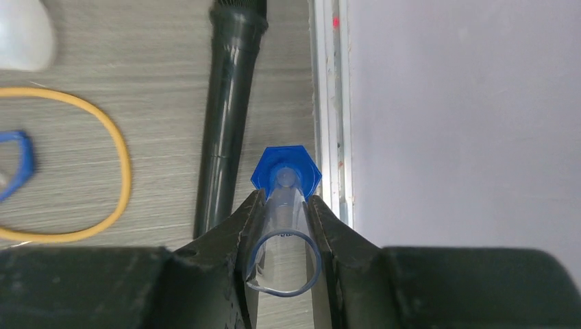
- depth of the surface at (180, 206): 28.9cm
- depth of the surface at (503, 125): 16.3cm
- depth of the surface at (332, 144): 31.6cm
- depth of the surface at (550, 240): 14.5cm
- depth of the surface at (489, 159): 17.4cm
- depth of the surface at (462, 30): 18.2cm
